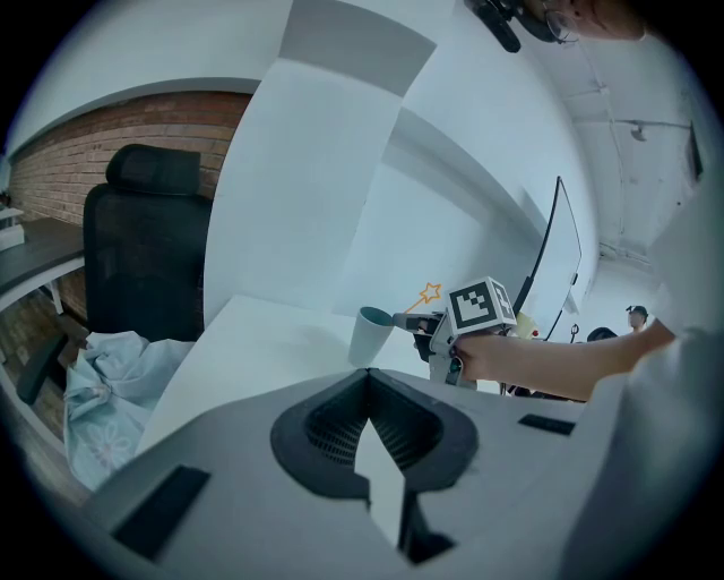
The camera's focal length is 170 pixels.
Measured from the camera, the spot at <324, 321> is 47.6 cm away.
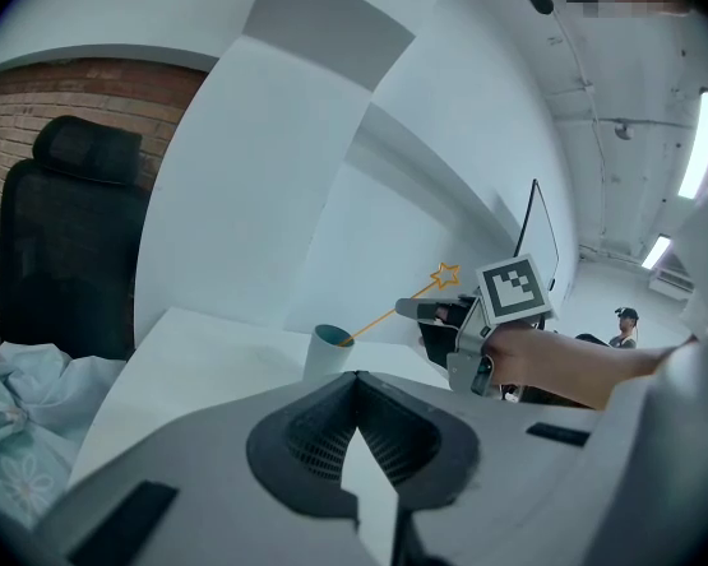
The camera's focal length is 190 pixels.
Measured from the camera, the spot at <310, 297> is 71.3 cm away.
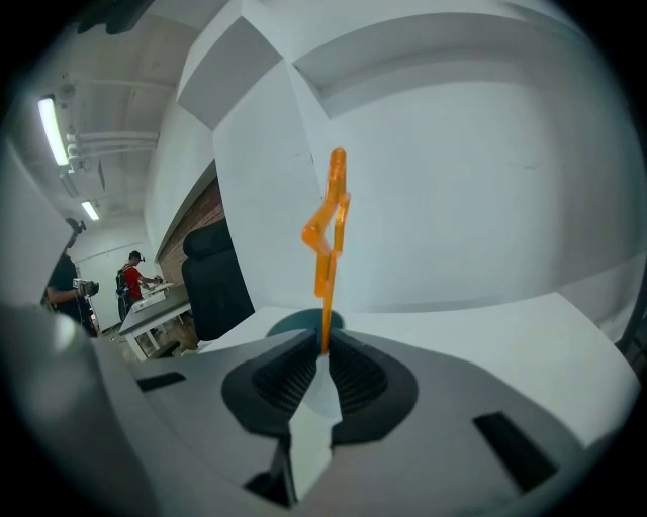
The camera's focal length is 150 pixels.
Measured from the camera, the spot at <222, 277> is 64.8 cm away.
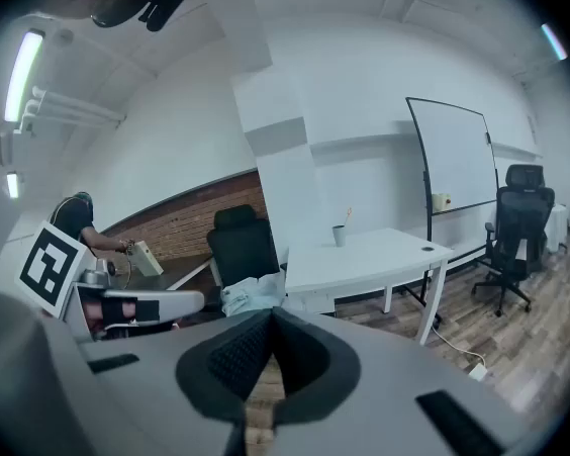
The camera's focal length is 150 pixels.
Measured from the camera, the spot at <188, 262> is 125.9 cm away.
